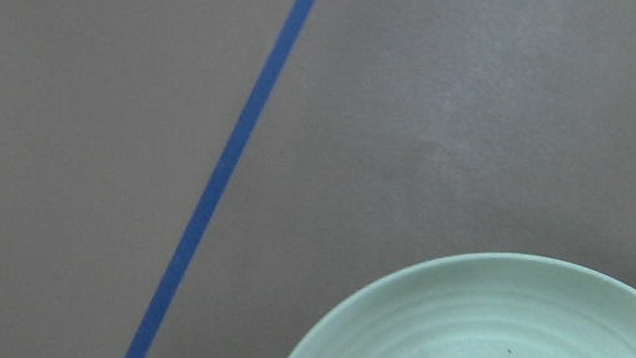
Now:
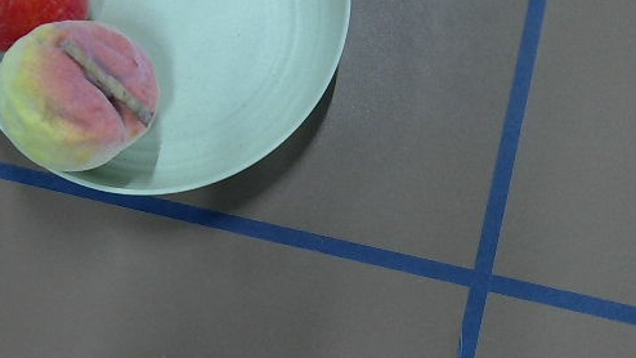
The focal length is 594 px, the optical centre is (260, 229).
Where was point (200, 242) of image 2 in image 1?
out of view
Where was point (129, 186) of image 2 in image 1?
out of view
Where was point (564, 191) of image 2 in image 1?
out of view
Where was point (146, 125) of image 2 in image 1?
out of view
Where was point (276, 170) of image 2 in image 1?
out of view
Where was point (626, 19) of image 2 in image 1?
out of view
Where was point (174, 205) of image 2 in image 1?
out of view
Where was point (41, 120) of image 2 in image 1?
out of view
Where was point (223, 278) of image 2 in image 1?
out of view
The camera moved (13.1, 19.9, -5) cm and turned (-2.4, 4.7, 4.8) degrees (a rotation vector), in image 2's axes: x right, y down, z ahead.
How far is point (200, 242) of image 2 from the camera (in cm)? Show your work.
Match in image 1: out of view, so can't triangulate
Estimated depth ≈ 35.8 cm
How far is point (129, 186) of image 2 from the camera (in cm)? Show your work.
Match in image 1: out of view, so can't triangulate
Estimated depth ≈ 34.2 cm
